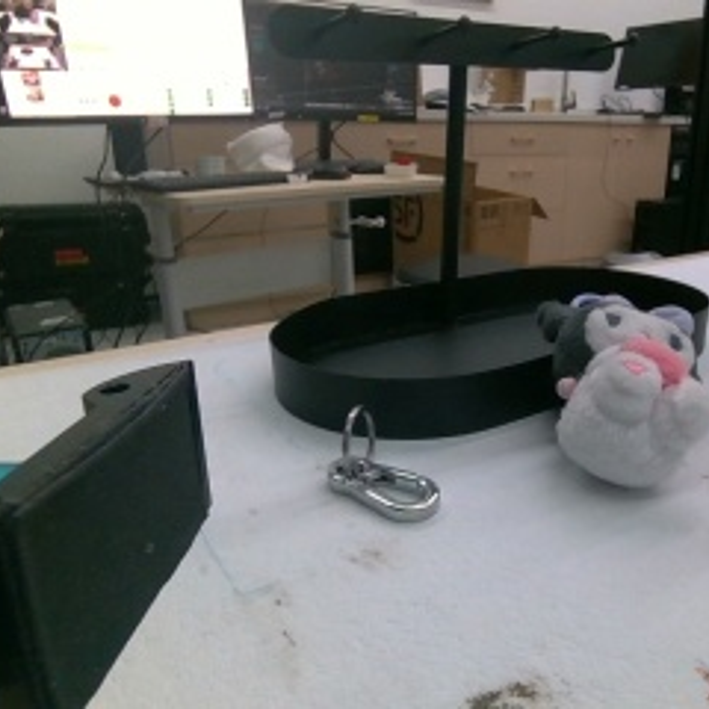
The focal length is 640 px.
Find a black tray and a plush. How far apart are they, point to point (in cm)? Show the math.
Black tray: pixel (429, 353), depth ≈ 40.1 cm
Plush: pixel (639, 406), depth ≈ 22.7 cm
Offset across the image ≈ 8.1 cm
Depth offset = 40.1 - 22.7 = 17.4 cm
Straight-line distance = sqrt(offset across the image^2 + depth offset^2) = sqrt(8.1^2 + 17.4^2) = 19.2 cm
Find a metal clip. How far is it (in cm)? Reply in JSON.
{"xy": [400, 494], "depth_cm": 24.8}
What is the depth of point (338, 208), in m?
2.015
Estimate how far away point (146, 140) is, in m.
1.626
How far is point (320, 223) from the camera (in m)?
2.404
